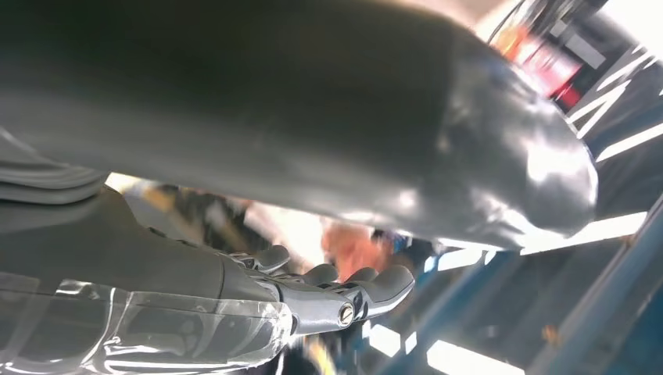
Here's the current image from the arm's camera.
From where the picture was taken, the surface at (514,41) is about 74 cm away.
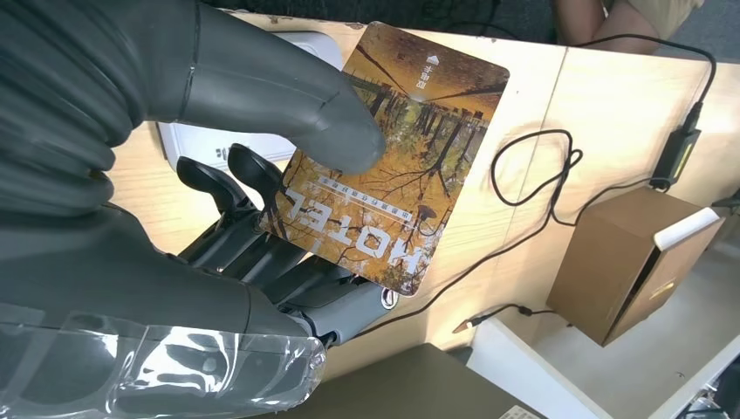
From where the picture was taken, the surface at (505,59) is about 36 cm away.
